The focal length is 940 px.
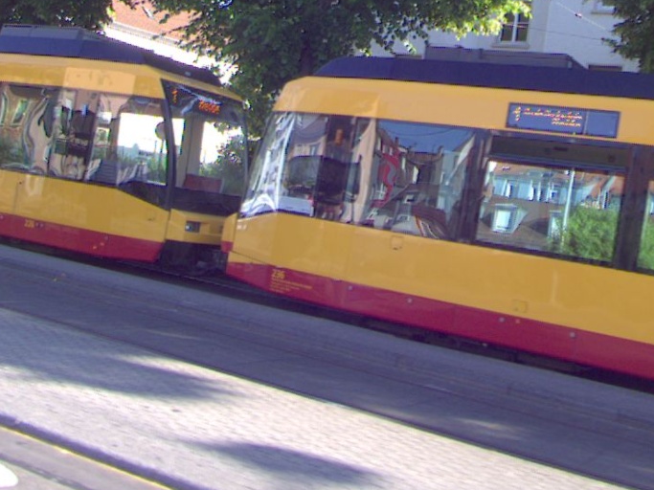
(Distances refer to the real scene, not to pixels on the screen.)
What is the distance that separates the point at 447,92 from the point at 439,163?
107 inches

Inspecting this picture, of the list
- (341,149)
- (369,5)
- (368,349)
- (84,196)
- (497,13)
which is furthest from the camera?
(497,13)

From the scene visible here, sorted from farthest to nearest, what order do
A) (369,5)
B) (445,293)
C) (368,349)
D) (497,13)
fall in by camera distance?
(497,13)
(369,5)
(445,293)
(368,349)

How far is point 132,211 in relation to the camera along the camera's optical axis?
1352 centimetres

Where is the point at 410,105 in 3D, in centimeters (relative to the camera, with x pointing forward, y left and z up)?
(1102, -99, 158)

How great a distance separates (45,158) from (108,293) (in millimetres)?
3994

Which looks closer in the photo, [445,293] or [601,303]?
[601,303]

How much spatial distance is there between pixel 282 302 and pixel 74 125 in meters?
3.99

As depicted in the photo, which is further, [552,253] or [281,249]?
[281,249]

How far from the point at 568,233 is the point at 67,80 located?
7.87 metres

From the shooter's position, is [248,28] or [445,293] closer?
[445,293]

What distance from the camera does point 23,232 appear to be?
14311mm

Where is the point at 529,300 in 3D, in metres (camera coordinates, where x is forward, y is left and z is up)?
(10.10, -2.16, -0.56)

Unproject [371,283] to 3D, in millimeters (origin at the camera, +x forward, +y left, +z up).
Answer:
(11121, -519, -430)

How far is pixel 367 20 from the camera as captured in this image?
18.2m

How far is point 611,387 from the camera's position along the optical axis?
10381 millimetres

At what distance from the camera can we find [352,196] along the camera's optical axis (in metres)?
11.8

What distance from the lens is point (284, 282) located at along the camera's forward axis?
39.1 feet

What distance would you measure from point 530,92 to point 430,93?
46.6 inches

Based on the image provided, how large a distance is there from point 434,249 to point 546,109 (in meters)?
1.96

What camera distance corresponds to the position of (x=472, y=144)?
13021mm

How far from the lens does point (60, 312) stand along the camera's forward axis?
9467mm

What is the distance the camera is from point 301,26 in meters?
18.2
